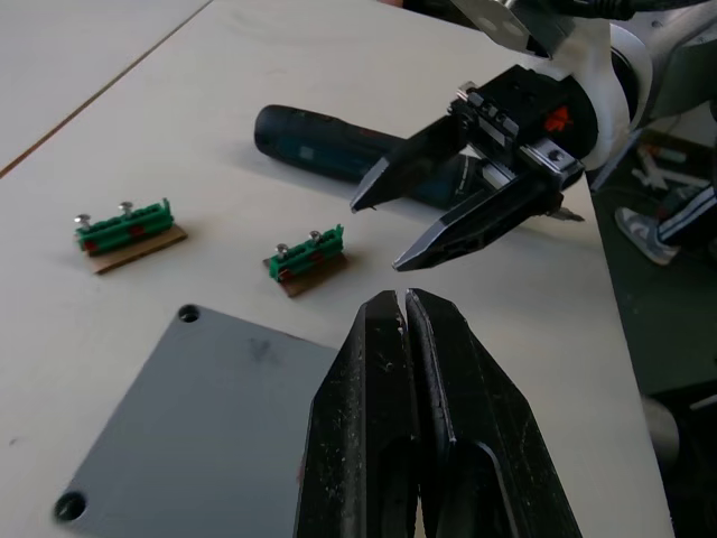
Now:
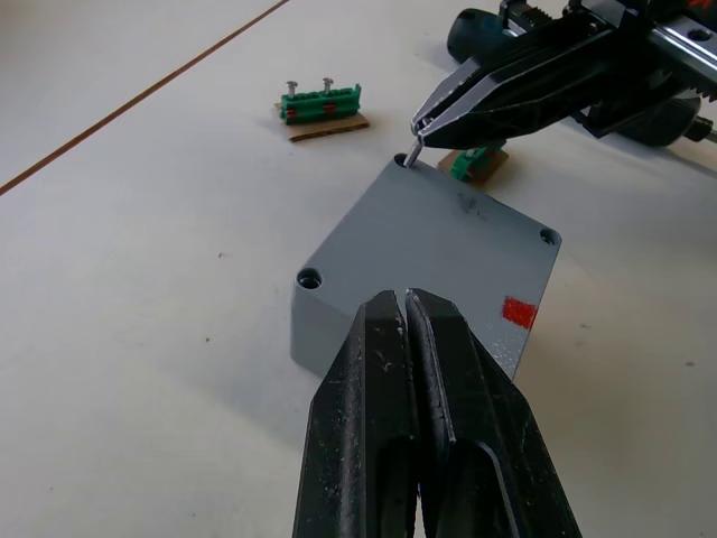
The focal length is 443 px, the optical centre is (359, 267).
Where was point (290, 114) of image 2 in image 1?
[90, 248]
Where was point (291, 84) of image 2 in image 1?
[83, 218]
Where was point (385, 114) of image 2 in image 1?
[203, 220]
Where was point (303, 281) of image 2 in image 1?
[66, 504]
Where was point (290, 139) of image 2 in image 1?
[96, 273]
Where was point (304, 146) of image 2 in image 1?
[113, 277]
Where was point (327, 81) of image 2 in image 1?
[126, 205]
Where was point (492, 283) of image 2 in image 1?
[285, 439]
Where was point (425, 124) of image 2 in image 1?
moved
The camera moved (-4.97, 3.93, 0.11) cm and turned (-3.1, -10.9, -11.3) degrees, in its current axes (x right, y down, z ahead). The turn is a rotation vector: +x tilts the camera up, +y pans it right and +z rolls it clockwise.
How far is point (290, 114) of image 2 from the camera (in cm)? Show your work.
Same point in image 1: (90, 248)
Lens distortion: small
With the camera's turn undone = (90, 248) rotated by (3.1, 10.9, 11.3) degrees = (203, 186)
Shift in x = 203 - 290 = -87 px
Pixels from centre = 203 - 359 = -156 px
Depth = (focal length × move right - pixels from centre × move ahead) / shift = (443 × (-4.97) - (-156) × 0.11) / (-87) = (-2201.71 - (-17.16)) / (-87) = -2184.55 / (-87) = 25.1 cm
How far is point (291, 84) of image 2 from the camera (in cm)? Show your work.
Same point in image 1: (83, 218)
Lens distortion: small
With the camera's turn undone = (83, 218) rotated by (3.1, 10.9, 11.3) degrees = (202, 158)
Shift in x = 202 - 291 = -89 px
Pixels from centre = 202 - 359 = -157 px
Depth = (focal length × move right - pixels from centre × move ahead) / shift = (443 × (-4.97) - (-157) × 0.11) / (-89) = (-2201.71 - (-17.27)) / (-89) = -2184.44 / (-89) = 24.5 cm
